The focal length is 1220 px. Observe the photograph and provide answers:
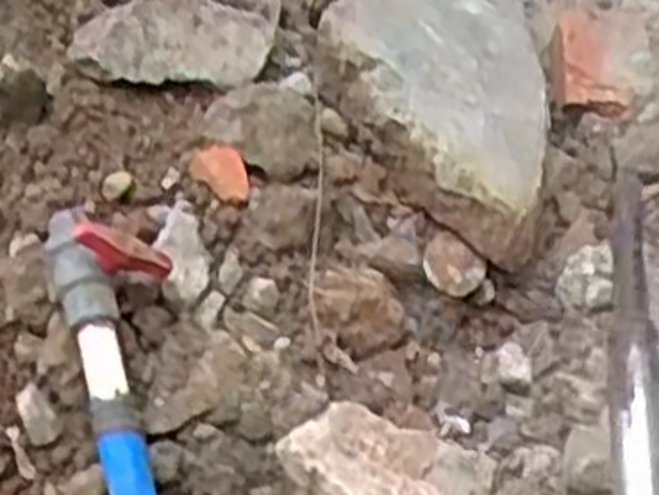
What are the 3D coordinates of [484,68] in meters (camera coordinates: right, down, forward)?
(0.117, -0.135, 0.917)

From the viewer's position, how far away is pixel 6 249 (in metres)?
0.797

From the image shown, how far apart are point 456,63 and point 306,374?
0.278m

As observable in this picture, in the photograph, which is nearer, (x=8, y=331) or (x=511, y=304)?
(x=8, y=331)

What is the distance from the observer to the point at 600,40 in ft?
3.286

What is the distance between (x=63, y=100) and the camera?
0.837 m

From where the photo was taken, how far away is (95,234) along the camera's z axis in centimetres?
72.6

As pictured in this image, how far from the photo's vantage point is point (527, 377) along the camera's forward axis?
0.819 metres

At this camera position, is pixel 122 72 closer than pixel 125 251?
No

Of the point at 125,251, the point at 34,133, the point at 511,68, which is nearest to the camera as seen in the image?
the point at 125,251

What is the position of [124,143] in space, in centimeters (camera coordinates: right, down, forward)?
(-13.6, -6.9, 83.4)

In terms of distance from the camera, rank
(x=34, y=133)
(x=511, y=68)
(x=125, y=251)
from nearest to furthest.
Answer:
(x=125, y=251) < (x=34, y=133) < (x=511, y=68)

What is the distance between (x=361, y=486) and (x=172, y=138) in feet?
0.929

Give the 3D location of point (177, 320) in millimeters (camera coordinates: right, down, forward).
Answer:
(-95, 46, 781)

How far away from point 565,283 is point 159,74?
0.322 m

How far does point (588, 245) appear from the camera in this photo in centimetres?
87.0

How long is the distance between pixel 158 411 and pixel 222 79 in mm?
261

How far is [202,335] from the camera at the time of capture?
2.566 ft

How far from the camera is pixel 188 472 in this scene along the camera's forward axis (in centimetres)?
74.3

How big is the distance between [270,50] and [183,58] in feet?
0.219

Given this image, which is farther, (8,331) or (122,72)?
(122,72)

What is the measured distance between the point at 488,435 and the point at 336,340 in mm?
120

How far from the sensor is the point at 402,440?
0.765 meters
